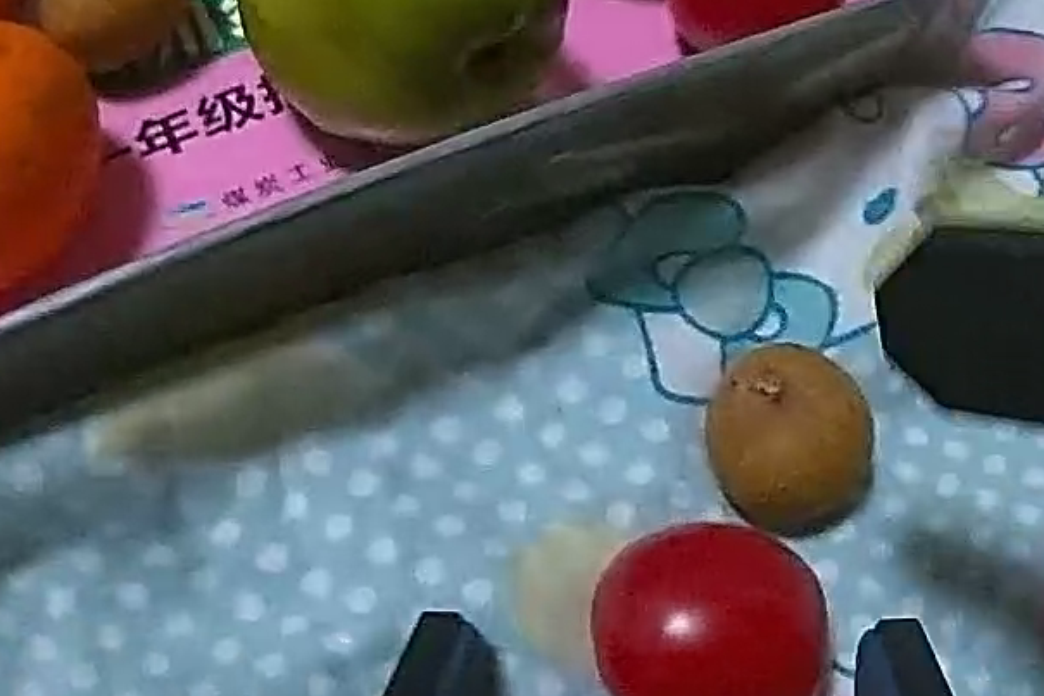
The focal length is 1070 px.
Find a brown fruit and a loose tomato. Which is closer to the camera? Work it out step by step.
Brown fruit: pixel (791, 437), depth ≈ 14.0 cm
Loose tomato: pixel (708, 641), depth ≈ 11.8 cm
Depths: 11.8 < 14.0
Closer: loose tomato
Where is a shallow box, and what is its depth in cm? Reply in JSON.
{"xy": [428, 201], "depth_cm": 12.0}
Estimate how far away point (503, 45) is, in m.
0.131
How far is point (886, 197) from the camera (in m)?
0.163
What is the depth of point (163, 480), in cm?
11.5
